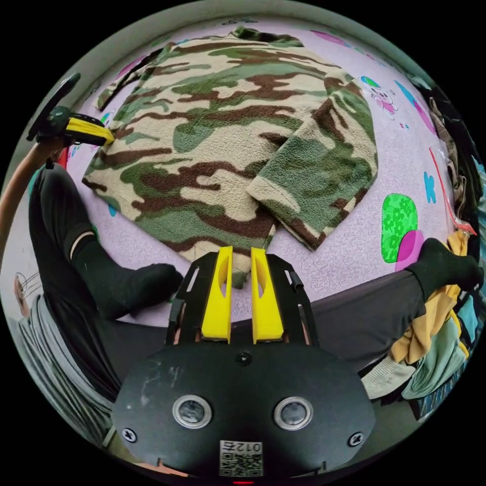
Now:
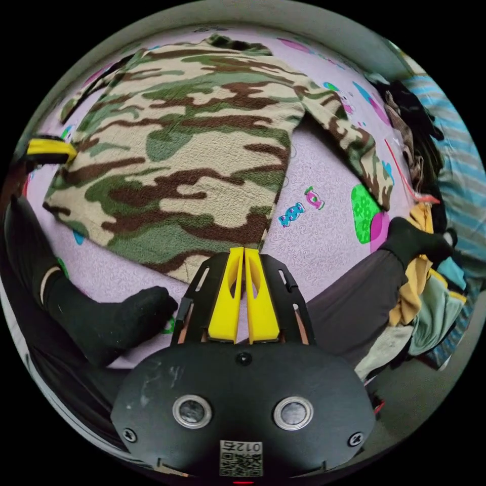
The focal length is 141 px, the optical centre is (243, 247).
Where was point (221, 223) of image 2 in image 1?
[232, 215]
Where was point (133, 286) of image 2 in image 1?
[151, 257]
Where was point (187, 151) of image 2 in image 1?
[208, 144]
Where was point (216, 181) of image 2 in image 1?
[231, 175]
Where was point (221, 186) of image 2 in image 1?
[235, 180]
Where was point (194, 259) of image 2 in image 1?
[203, 245]
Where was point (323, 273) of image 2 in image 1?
[333, 284]
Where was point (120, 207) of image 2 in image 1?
[148, 190]
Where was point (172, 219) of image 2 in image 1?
[190, 206]
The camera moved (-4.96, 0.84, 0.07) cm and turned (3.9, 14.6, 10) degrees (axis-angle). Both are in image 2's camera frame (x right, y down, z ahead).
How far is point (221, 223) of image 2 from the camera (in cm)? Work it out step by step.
In image 1: (232, 215)
Lens distortion: small
With the camera's turn undone = (232, 215) rotated by (-3.9, -14.6, -10) degrees = (190, 229)
Parallax in x = 190 - 221 = -31 px
Pixels from centre = 190 - 243 = -53 px
Depth = (focal length × move right - pixels from centre × move ahead) / parallax = (141 × (-4.96) - (-53) × 0.07) / (-31) = (-699.36 - (-3.71)) / (-31) = -695.65 / (-31) = 22.4 cm
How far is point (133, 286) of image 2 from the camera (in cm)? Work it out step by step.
In image 1: (151, 257)
Lens distortion: too large to triangulate
Depth by eye ≈ 20.3 cm
